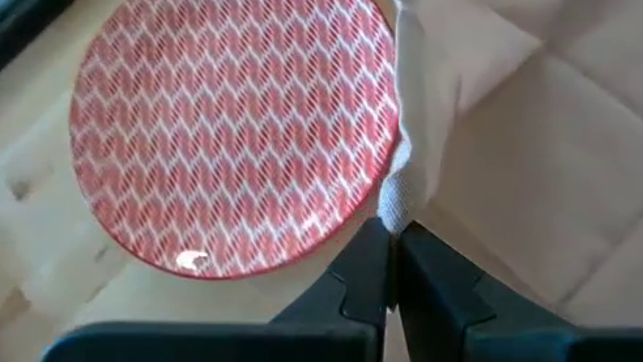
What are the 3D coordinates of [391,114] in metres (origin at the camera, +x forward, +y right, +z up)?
(0.242, 0.041, 0.039)

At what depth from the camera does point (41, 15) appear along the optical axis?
324 millimetres

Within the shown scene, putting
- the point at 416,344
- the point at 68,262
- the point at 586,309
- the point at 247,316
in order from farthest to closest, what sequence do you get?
the point at 68,262 → the point at 247,316 → the point at 586,309 → the point at 416,344

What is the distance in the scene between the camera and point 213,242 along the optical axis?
25.8cm

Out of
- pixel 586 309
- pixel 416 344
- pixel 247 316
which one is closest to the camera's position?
pixel 416 344

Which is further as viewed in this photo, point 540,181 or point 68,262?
point 68,262

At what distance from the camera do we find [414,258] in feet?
0.272

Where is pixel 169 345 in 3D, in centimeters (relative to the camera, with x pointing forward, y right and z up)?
(3.6, -1.2, -1.4)

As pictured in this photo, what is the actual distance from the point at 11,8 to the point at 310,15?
22.7 centimetres

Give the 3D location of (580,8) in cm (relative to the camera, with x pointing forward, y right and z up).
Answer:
(24.2, 15.8, 10.5)

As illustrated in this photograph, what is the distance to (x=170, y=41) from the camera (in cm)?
29.4

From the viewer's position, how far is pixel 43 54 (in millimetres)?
327

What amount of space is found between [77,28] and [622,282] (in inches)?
15.63

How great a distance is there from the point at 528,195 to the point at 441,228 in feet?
0.172

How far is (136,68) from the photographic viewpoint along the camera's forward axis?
0.294 meters

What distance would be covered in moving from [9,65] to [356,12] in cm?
26.9

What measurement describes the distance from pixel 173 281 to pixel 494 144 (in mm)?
213

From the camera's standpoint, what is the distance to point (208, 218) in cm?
26.7

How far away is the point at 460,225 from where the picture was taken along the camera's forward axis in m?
0.238

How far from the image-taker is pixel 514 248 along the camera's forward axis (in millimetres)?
229

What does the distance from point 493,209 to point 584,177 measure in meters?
0.054

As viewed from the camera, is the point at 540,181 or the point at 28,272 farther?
the point at 28,272

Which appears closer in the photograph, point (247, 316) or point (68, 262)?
point (247, 316)
